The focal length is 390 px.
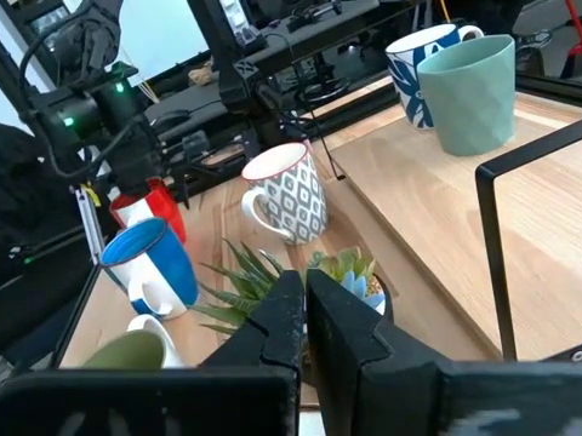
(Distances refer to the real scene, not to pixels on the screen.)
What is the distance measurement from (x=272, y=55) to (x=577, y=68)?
2293 mm

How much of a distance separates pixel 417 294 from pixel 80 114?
0.430m

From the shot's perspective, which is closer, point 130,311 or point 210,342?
point 210,342

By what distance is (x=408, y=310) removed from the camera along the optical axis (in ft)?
1.139

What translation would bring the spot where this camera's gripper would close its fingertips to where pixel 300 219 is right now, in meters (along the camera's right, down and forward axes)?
(0.006, -0.017, 0.360)

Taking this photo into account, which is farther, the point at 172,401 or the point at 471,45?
the point at 471,45

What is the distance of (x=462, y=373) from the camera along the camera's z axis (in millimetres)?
37

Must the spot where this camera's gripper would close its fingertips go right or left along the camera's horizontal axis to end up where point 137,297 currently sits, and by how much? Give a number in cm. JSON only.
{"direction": "left", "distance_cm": 16.6}

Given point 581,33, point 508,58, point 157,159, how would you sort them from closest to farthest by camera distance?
point 508,58 → point 157,159 → point 581,33

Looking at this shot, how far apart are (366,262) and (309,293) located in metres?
0.217

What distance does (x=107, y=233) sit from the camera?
29.63 inches

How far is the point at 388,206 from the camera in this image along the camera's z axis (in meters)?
0.409

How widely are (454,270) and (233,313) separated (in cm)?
17.0

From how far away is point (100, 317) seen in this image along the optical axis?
539 millimetres

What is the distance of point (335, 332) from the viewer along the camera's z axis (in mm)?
73

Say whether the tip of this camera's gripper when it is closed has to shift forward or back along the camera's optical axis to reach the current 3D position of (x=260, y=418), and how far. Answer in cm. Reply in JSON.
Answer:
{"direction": "back", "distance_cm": 7.3}

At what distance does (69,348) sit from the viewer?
504 mm

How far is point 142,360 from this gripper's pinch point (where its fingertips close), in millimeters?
262

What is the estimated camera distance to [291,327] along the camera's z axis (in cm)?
7.2

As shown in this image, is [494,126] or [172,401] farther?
[494,126]

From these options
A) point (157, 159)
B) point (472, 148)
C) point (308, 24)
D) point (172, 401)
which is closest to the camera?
point (172, 401)

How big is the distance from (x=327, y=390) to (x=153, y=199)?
521 millimetres

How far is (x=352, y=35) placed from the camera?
1008mm

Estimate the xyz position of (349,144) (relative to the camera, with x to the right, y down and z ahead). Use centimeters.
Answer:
(8.4, -10.6, 57.6)

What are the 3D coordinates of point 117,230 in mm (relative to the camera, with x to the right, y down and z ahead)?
(-351, 26, 773)

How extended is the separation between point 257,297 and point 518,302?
174 millimetres

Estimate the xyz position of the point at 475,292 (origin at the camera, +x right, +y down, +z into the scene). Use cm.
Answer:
(12.9, 5.2, 28.2)
